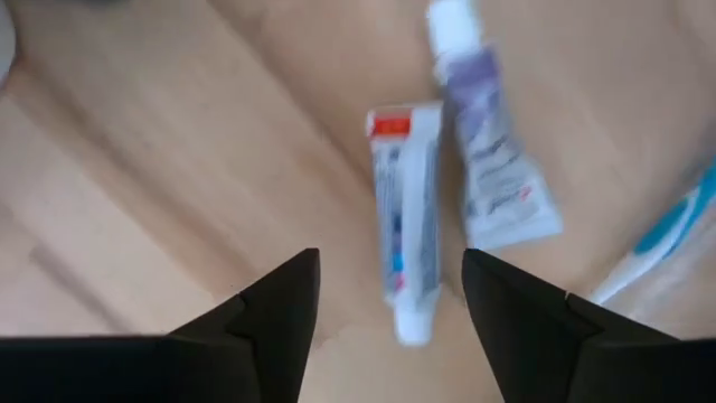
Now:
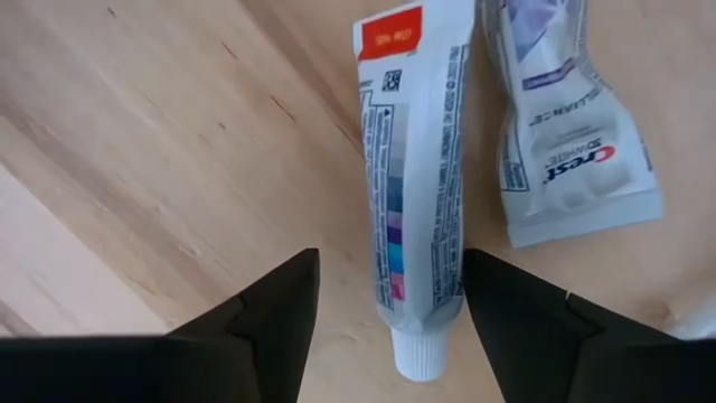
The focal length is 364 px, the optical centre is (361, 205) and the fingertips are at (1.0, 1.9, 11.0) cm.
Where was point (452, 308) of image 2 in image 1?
[435, 295]
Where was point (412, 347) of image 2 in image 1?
[409, 322]
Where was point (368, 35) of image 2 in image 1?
[377, 124]
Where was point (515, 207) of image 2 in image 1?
[471, 226]
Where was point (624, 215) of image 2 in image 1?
[537, 231]
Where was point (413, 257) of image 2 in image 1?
[409, 262]
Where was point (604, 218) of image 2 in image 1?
[526, 233]
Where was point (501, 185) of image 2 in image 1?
[463, 213]
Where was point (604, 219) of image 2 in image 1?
[526, 234]
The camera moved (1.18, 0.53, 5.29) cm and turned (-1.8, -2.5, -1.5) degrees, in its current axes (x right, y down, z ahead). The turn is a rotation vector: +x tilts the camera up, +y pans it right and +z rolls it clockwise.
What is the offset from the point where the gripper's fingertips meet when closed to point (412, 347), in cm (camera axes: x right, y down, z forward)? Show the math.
Same point in image 1: (409, 322)
Lens distortion: small
Without the rotation = (409, 322) rotated by (1.8, 2.5, 1.5) degrees = (422, 312)
Parallax in y = 312 - 347 = -35 px
Pixels from centre = 312 - 205 = 107 px
Depth = (focal length * move down - pixels from centre * move ahead) / parallax = (364 * 0.53 - 107 * 5.29) / (-35) = (192.92 - 566.03) / (-35) = -373.11 / (-35) = 10.7 cm
Right of the camera = (x - centre x) * depth / focal length = (412 - 361) * 10.7 / 364 = 1.5 cm
Down from the camera = (y - centre y) * depth / focal length = (347 - 205) * 10.7 / 364 = 4.2 cm
From the fingertips = (right, down, depth) - fingertips = (1.5, 4.2, 10.7) - (1.0, 1.9, 11.0) = (0.5, 2.3, -0.3) cm
Between the fingers? no
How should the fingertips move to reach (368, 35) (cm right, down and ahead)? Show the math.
Same point in image 1: (377, 124)
Lens distortion: small
Without the rotation = (377, 124) rotated by (1.8, 2.5, 1.5) degrees = (395, 112)
Parallax in y = 112 - 35 = 77 px
Pixels from centre = 112 - 205 = -93 px
Depth = (focal length * move down - pixels from centre * move ahead) / parallax = (364 * 0.53 - (-93) * 5.29) / 77 = (192.92 - (-491.97)) / 77 = 684.89 / 77 = 8.9 cm
Right of the camera = (x - centre x) * depth / focal length = (368 - 361) * 8.9 / 364 = 0.2 cm
Down from the camera = (y - centre y) * depth / focal length = (35 - 205) * 8.9 / 364 = -4.2 cm
From the fingertips = (right, down, depth) - fingertips = (0.2, -4.2, 8.9) - (1.0, 1.9, 11.0) = (-0.8, -6.1, -2.1) cm
Between the fingers? no
